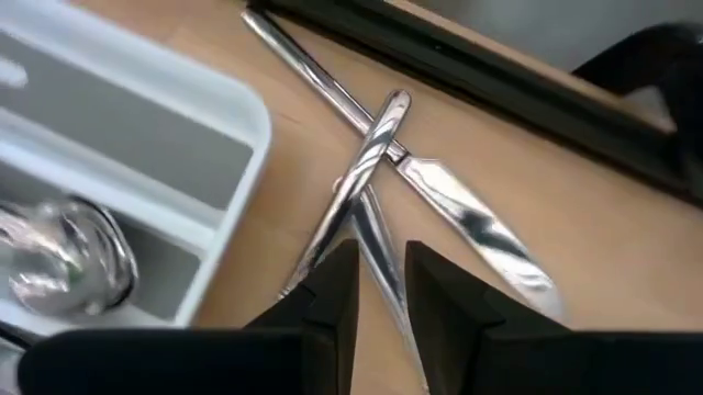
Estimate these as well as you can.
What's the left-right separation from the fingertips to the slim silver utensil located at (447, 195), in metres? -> Right 0.038 metres
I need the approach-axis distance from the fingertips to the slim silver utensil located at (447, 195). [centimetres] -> 7.4 centimetres
